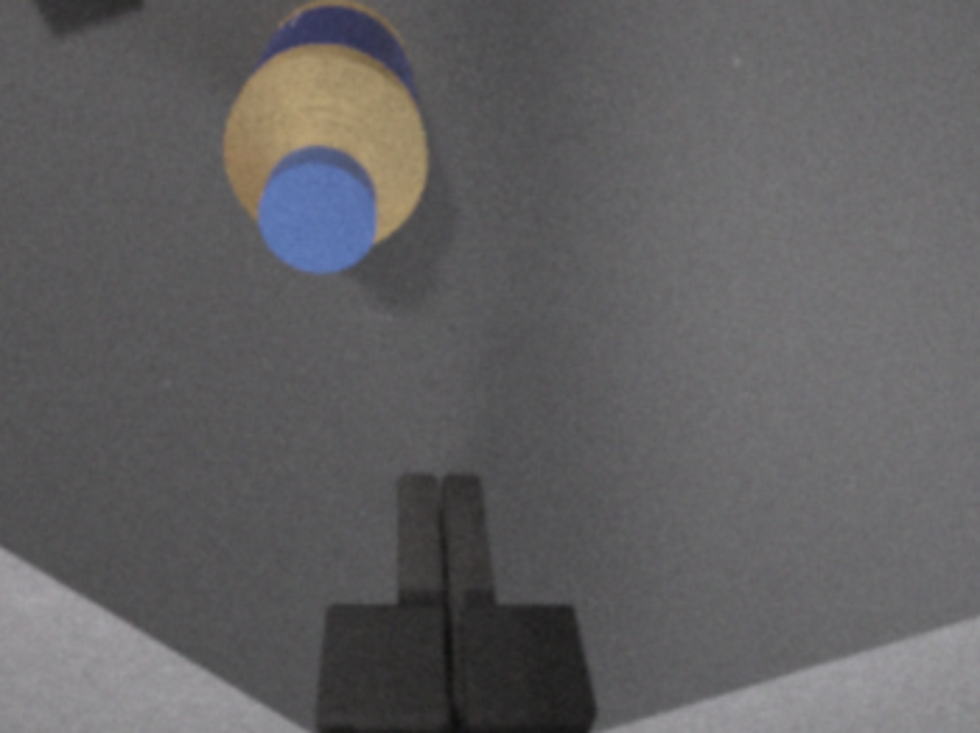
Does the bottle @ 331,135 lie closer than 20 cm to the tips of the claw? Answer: yes
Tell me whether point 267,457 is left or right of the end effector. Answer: left
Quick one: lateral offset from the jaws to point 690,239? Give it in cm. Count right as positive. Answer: +14
